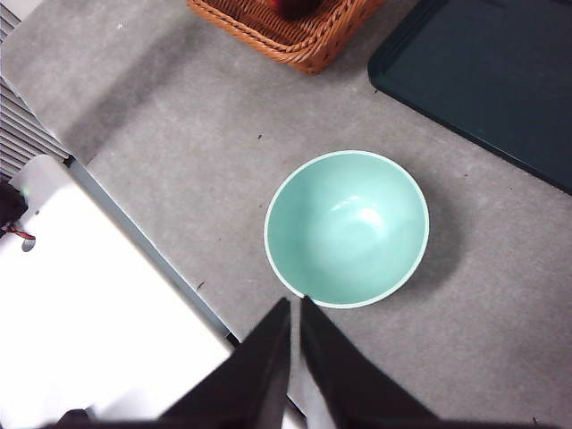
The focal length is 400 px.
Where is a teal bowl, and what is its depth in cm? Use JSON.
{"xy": [346, 223], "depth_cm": 35.0}
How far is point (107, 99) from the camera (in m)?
0.50
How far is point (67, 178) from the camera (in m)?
0.48
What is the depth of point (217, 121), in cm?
43.6
